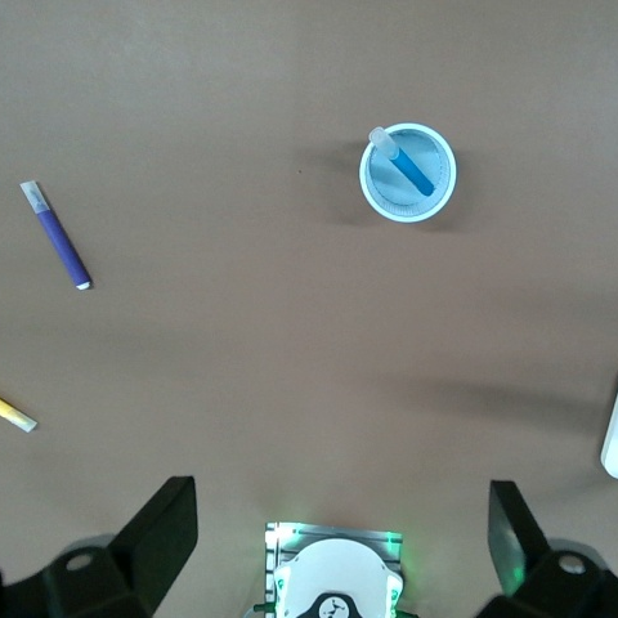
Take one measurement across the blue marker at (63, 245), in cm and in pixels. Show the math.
Physical size ~ 13.4 cm
Edge pixels: (27, 182), (87, 288)
Size in the image = sqrt((87 - 27)**2 + (288 - 182)**2) = 122 px
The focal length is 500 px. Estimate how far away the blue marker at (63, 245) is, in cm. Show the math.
Distance from the camera = focal length * physical size / size in the image = 500 * 13.4 / 122 = 54.9 cm
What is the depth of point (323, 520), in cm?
70.7
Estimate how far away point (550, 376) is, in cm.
63.0
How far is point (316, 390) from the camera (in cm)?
64.3
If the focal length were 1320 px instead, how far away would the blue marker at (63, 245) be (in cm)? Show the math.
Distance from the camera = focal length * physical size / size in the image = 1320 * 13.4 / 122 = 145.0 cm
